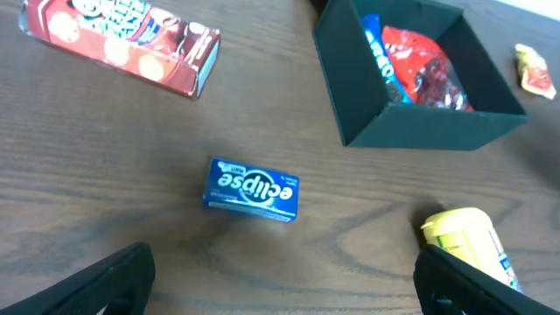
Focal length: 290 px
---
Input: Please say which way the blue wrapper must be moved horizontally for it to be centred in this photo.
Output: left
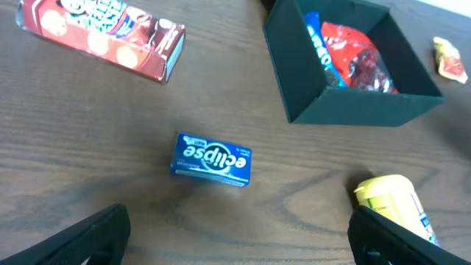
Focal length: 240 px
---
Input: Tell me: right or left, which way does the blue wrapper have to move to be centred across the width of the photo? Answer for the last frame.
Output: left
